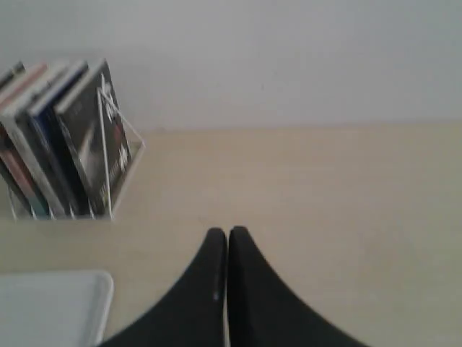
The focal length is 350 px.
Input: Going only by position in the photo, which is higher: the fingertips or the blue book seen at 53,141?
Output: The blue book seen at 53,141.
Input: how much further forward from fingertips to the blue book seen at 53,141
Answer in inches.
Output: About 13.0 in.
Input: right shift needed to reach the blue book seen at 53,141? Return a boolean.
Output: False
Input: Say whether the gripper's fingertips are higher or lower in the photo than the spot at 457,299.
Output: Higher.
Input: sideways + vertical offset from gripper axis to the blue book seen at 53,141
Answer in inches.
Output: 8.5 in to the left, 2.5 in down.
